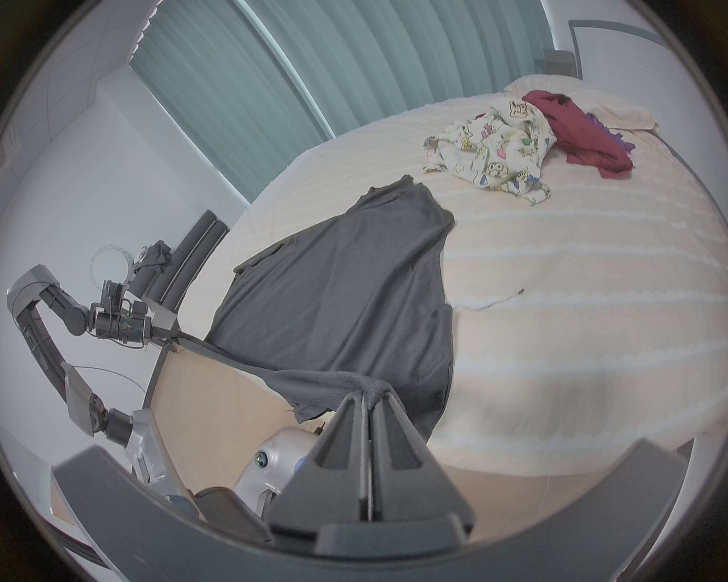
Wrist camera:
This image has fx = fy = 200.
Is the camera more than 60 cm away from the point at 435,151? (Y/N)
N
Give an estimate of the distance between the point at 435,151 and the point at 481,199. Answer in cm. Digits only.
19.4
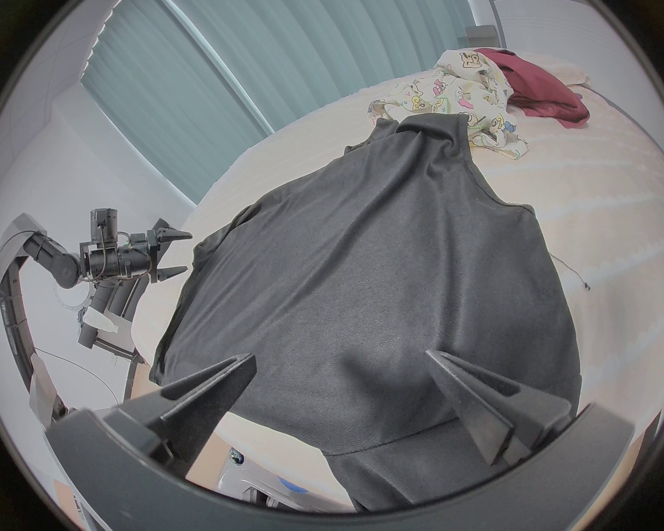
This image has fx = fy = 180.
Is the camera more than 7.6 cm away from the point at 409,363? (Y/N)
Y
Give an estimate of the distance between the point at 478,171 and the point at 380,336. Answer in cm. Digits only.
21.7
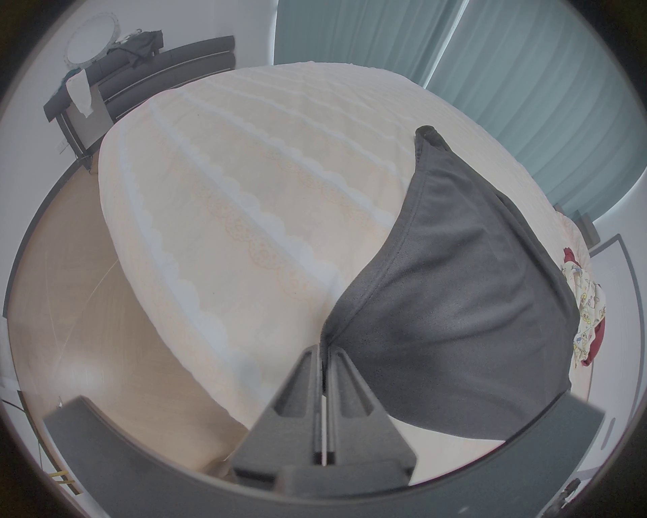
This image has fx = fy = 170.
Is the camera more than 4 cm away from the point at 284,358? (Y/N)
Y
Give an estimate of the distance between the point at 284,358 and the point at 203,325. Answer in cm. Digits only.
5.4
